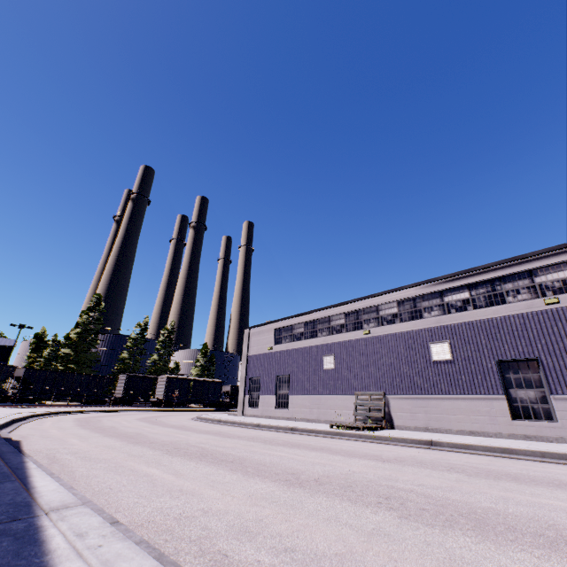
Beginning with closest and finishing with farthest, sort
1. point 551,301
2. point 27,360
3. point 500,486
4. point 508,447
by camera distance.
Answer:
point 500,486
point 508,447
point 551,301
point 27,360

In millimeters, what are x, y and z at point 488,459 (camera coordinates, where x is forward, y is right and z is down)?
(8477, 6132, 5258)

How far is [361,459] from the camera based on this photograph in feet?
25.5

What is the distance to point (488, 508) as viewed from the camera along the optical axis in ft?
13.5

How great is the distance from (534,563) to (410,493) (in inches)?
89.5

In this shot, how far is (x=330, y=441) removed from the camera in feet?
37.8

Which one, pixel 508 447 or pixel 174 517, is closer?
pixel 174 517

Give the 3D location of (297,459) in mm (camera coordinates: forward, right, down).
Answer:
(7465, 362, 4631)

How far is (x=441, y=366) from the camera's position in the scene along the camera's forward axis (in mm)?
14648

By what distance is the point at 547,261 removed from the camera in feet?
42.1

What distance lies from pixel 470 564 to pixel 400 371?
14.5 m

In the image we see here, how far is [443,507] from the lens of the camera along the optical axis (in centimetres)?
414

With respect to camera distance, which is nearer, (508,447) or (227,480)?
(227,480)

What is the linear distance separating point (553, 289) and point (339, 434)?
11472 millimetres

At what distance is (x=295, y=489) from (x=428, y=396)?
1254cm

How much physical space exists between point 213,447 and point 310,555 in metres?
7.19

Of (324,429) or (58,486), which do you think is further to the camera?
(324,429)

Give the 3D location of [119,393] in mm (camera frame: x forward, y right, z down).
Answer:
(45719, -26503, 17787)

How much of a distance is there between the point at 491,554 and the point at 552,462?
8.15m

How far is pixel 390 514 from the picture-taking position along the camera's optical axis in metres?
3.79

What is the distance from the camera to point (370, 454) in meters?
8.73

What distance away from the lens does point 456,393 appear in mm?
13820

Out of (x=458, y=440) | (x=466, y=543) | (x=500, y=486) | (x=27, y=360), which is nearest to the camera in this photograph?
(x=466, y=543)
